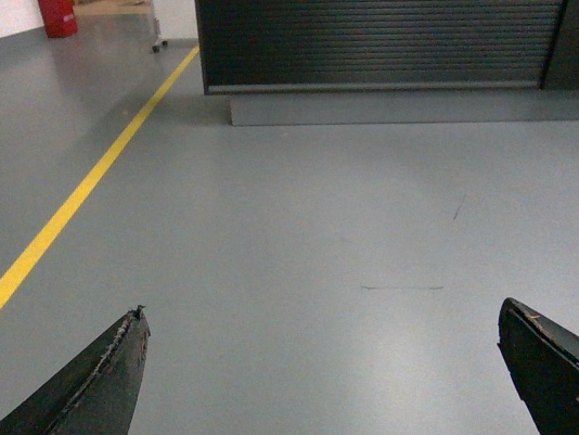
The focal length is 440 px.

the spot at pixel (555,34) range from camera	1.6 meters.
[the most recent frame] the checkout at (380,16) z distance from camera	1.6 meters.
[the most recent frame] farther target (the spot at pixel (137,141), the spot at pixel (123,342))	The spot at pixel (137,141).
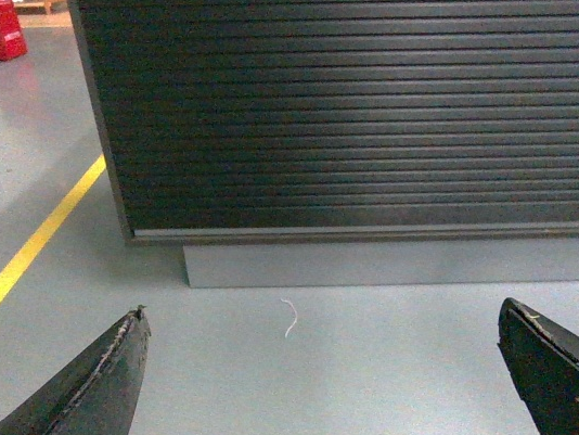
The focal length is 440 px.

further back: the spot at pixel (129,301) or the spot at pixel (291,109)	The spot at pixel (129,301).
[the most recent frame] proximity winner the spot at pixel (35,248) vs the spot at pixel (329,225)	The spot at pixel (329,225).
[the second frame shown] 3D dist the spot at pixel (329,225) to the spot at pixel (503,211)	0.3 meters.
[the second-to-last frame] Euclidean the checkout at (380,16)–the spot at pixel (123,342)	1.7 meters.
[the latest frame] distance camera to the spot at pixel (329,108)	0.7 meters.
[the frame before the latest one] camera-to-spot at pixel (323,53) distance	1.6 meters.
